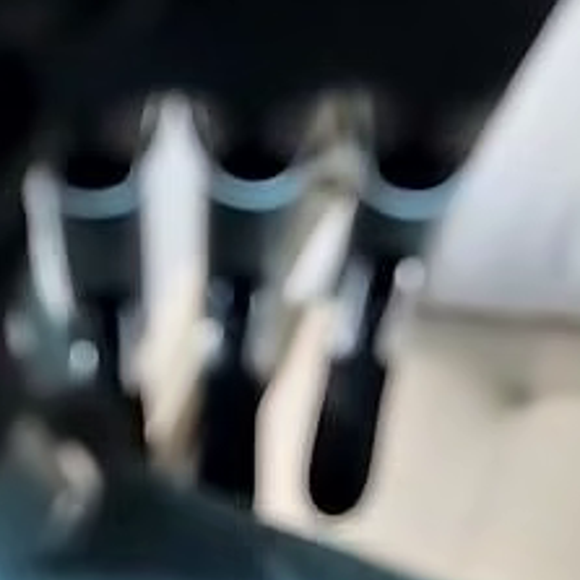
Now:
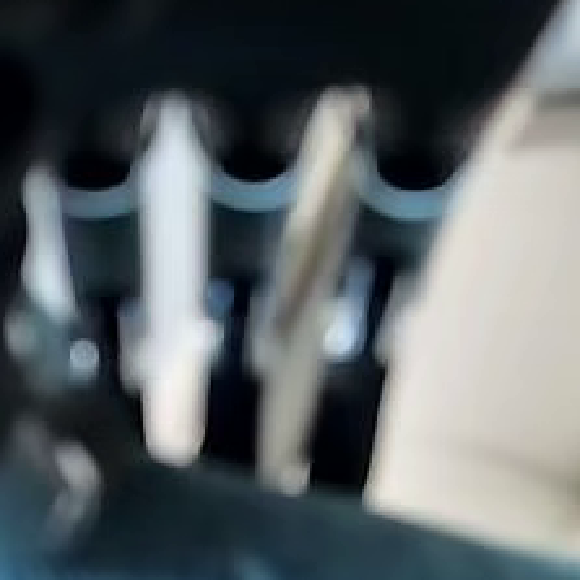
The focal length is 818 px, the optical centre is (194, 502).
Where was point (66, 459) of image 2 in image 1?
on the gripper
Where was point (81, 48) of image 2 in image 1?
on the gripper
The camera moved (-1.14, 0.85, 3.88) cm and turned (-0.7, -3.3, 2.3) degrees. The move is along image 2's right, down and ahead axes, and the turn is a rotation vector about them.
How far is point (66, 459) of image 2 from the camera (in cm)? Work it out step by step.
In image 1: it moves with the camera, so can't triangulate
Estimated depth ≈ 8.5 cm
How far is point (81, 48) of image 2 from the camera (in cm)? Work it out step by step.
In image 1: it moves with the camera, so can't triangulate
Estimated depth ≈ 6.2 cm
